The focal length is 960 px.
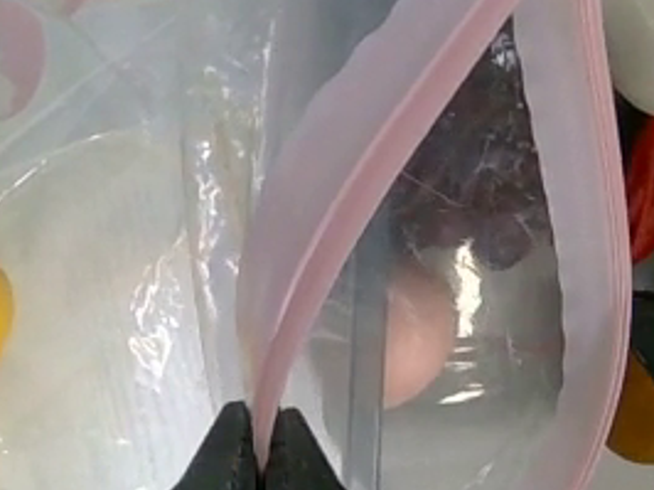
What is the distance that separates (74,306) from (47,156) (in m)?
0.052

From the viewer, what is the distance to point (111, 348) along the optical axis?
13.26 inches

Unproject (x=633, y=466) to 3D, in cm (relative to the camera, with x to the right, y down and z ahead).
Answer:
(12.4, 9.0, 38.9)

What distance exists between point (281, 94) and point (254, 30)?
24 mm

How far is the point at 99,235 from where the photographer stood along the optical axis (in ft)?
1.082

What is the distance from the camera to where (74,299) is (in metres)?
0.329

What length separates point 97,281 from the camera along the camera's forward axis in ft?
1.088

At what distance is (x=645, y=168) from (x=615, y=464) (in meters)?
0.123

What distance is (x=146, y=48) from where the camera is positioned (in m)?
0.328

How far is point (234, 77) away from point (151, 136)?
0.117ft

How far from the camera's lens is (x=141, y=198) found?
13.13 inches

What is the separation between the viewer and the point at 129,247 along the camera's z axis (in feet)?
1.097

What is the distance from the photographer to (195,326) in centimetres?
34.6

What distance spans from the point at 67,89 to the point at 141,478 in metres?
0.142

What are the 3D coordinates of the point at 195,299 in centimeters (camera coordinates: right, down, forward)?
(-4.8, 2.0, 34.4)

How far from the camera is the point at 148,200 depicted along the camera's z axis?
33.5cm

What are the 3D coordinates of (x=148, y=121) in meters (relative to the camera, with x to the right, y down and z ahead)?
(-0.062, -0.042, 0.331)
